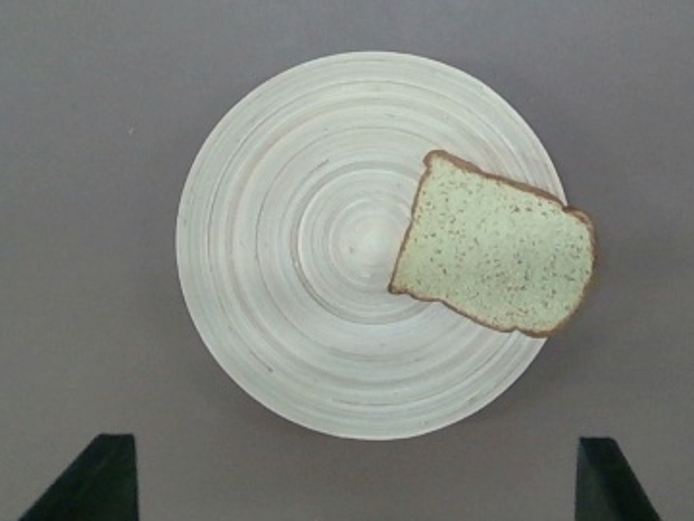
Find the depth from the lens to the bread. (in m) about 0.554 m
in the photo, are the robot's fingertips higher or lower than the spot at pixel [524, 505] higher
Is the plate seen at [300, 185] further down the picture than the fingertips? no
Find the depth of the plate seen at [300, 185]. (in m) about 0.588 m
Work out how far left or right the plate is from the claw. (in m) 0.075 m left
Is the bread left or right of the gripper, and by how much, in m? 0.073 m right
